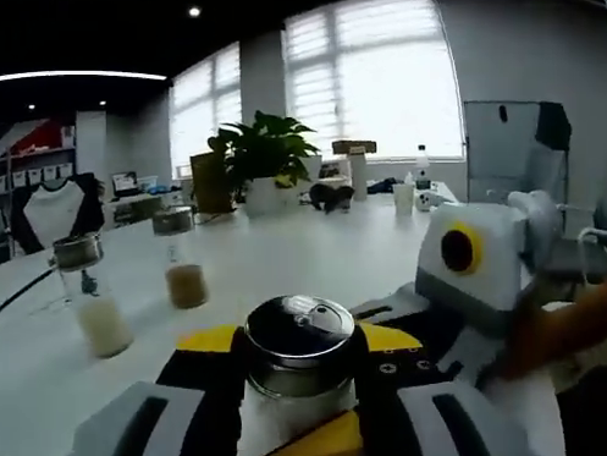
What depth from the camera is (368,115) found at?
84.30 inches

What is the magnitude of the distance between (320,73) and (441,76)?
1.192 metres

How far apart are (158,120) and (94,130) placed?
55.38 inches

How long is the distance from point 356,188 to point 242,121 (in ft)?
7.548

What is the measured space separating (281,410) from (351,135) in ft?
7.945

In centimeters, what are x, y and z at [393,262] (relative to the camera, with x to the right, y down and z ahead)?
(14.6, 5.6, 39.6)

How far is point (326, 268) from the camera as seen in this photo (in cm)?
40.2

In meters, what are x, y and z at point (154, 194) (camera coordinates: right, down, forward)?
(-1.818, -0.382, 2.739)

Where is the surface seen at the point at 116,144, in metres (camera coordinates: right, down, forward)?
(-3.715, -1.591, 3.905)

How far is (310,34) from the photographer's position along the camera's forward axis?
7.088ft

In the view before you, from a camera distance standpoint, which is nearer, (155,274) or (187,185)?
(155,274)

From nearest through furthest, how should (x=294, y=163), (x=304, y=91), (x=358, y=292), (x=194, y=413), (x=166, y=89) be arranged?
(x=194, y=413)
(x=358, y=292)
(x=294, y=163)
(x=304, y=91)
(x=166, y=89)

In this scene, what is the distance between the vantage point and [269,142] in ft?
2.678

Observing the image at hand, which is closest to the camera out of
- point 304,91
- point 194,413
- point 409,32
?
point 194,413

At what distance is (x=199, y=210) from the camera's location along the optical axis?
1029 millimetres

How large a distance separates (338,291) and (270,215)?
58.6 centimetres

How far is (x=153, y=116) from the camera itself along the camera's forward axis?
12.448ft

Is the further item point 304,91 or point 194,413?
point 304,91

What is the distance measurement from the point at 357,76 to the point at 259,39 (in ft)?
4.433

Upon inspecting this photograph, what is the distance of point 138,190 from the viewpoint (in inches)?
107.76

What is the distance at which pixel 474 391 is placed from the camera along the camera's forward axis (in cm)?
4.9

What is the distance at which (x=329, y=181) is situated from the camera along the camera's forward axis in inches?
41.18

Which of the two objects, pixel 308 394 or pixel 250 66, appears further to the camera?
pixel 250 66
